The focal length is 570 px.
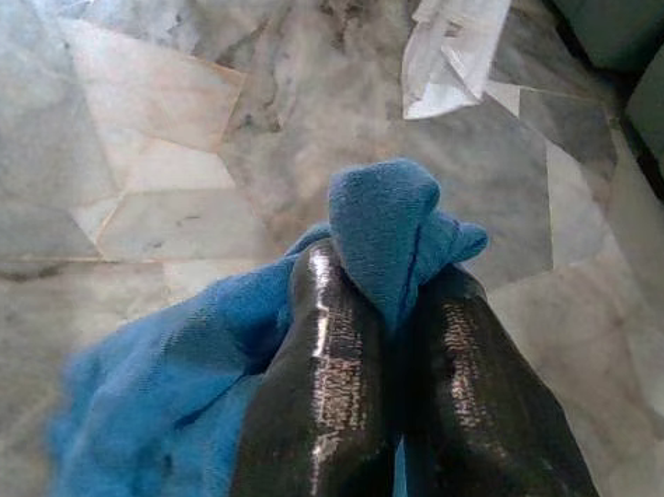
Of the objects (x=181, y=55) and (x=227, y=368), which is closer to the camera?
(x=227, y=368)

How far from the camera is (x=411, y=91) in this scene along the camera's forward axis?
0.995 meters

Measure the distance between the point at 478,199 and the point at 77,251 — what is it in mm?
662

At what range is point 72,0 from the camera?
3.252 feet

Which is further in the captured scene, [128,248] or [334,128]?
[334,128]

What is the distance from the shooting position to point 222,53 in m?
1.021

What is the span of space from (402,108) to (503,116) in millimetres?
233

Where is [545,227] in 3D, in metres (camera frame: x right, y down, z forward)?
(0.393, -0.038, 1.029)

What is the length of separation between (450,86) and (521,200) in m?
0.257

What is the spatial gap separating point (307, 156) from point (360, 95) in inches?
7.81

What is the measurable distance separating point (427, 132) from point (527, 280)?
0.333 metres

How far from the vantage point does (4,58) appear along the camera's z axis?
2.932 feet

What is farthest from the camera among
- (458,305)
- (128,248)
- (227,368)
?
(128,248)

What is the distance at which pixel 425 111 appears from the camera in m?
1.017

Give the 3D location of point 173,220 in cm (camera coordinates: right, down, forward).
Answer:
(-23.2, -4.1, 83.0)

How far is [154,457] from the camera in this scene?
0.417 feet

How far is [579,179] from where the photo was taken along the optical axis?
1126 millimetres

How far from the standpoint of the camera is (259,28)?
3.553ft

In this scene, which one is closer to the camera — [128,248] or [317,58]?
[128,248]

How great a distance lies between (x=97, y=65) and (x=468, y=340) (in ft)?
3.304

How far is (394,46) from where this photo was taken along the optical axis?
46.15 inches

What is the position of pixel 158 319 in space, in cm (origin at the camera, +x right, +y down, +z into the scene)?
(-4.2, 1.7, 13.7)

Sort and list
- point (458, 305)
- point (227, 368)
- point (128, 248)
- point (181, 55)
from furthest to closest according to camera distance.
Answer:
point (181, 55) > point (128, 248) > point (227, 368) > point (458, 305)
